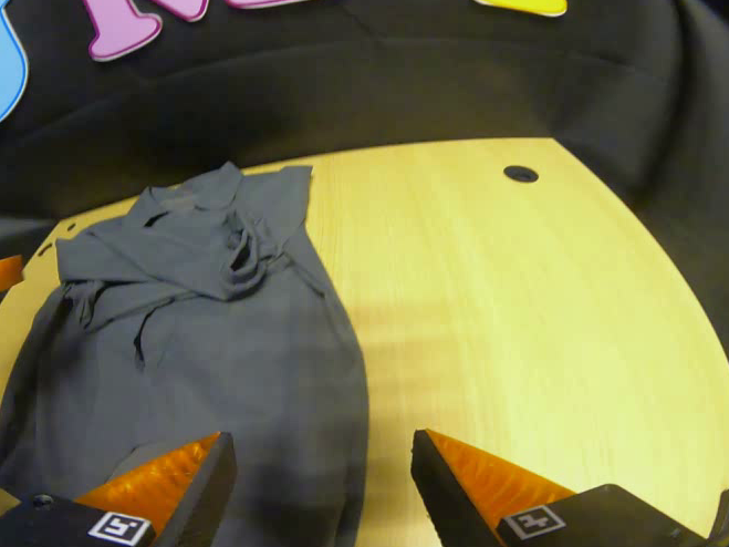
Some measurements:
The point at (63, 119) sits 37.5 cm from the camera.
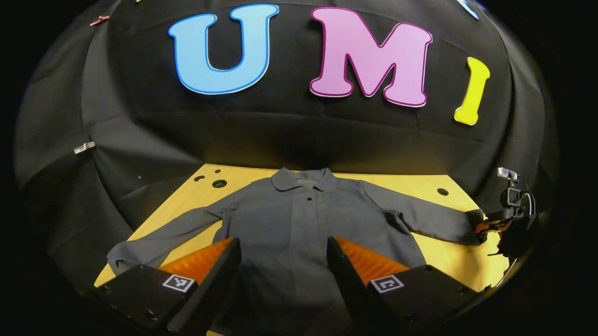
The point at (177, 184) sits 70.5 cm from the camera.
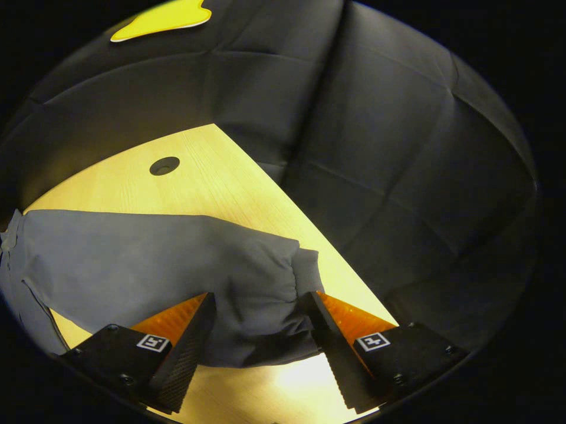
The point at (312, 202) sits 59.6 cm from the camera.
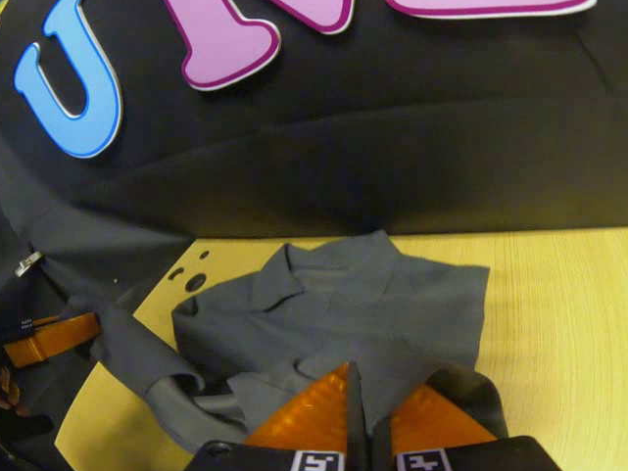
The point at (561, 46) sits 13.6 cm from the camera.
